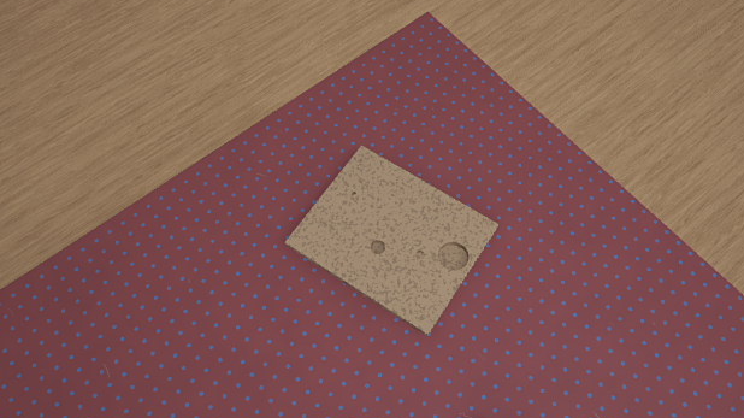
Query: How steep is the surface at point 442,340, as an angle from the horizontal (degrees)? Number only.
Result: 0
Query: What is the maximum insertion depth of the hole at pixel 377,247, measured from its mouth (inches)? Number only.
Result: 0.3
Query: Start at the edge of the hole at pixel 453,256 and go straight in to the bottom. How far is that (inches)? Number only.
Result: 0.3
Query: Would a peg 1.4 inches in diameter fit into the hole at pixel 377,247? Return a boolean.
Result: false
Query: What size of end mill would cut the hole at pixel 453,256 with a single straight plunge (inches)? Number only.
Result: 1.3
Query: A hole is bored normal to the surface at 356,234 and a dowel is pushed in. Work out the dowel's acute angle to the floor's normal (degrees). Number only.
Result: 0
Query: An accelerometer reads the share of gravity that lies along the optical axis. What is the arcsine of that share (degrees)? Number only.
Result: 64
